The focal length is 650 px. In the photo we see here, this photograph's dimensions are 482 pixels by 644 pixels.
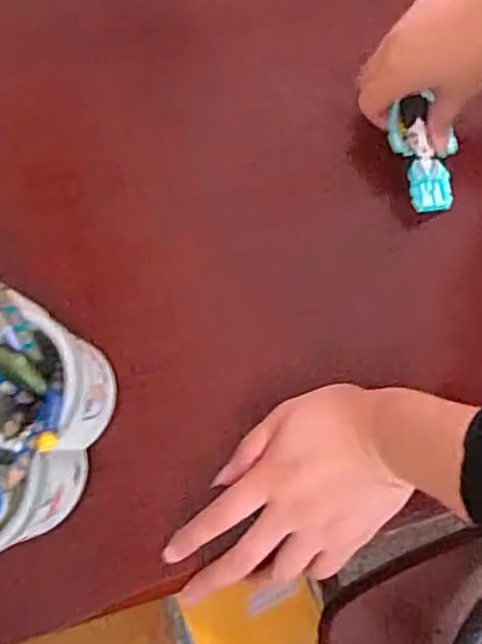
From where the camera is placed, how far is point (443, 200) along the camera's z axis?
0.446 metres

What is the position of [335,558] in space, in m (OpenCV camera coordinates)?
(0.060, 0.141, 0.412)

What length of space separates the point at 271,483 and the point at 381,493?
0.221 ft

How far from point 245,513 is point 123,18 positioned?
0.533 metres

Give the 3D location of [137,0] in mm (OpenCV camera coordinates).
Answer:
(-108, -346, 674)

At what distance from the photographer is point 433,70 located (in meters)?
0.384

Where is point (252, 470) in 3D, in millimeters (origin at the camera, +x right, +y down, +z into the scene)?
(10, 88, 415)

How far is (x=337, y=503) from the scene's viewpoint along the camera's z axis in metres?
0.404

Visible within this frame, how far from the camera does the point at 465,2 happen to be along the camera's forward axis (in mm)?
360

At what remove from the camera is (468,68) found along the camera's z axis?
0.371 meters

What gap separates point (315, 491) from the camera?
0.404 m

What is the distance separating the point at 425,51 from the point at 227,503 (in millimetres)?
305

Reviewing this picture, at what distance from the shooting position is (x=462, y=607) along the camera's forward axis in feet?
2.580

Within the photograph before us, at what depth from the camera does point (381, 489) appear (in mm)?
403

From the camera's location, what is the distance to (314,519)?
1.335 ft
